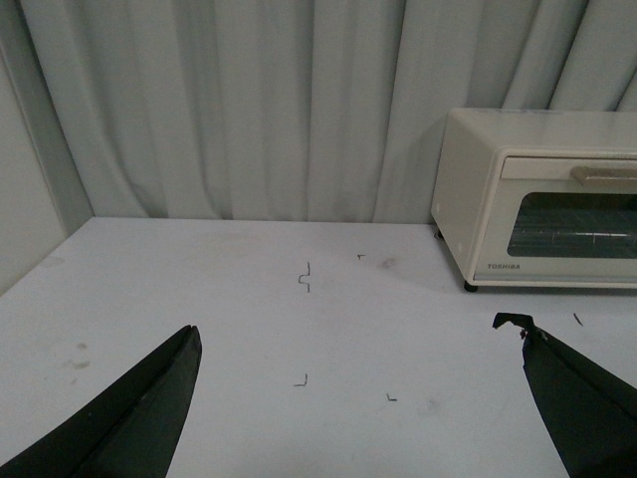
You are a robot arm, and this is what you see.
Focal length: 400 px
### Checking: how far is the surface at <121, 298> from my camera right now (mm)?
From the viewpoint of this photo, the surface at <121, 298> is 509 millimeters away.

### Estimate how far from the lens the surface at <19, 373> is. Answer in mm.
From where the picture was taken, the surface at <19, 373> is about 398 millimeters away.

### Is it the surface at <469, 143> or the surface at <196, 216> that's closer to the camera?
Between the surface at <469, 143> and the surface at <196, 216>, the one that comes first in depth is the surface at <469, 143>.

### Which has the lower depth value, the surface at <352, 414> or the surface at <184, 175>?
Of the surface at <352, 414> and the surface at <184, 175>, the camera is closer to the surface at <352, 414>.

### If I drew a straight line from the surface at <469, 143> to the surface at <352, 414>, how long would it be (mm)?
The estimated distance from the surface at <352, 414> to the surface at <469, 143> is 352 millimeters.

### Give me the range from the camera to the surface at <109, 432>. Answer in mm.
Looking through the camera, the surface at <109, 432> is about 65 millimeters away.

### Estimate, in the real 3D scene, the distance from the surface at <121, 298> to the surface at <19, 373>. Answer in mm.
The distance from the surface at <121, 298> to the surface at <19, 373> is 136 millimeters.

